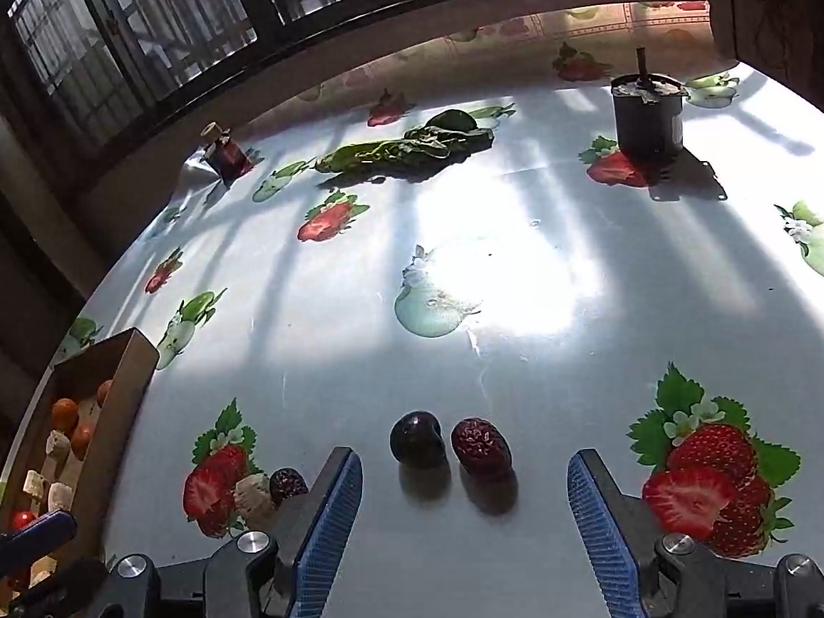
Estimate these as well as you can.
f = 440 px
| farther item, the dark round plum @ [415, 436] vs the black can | The black can |
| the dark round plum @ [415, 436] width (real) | 0.024 m |
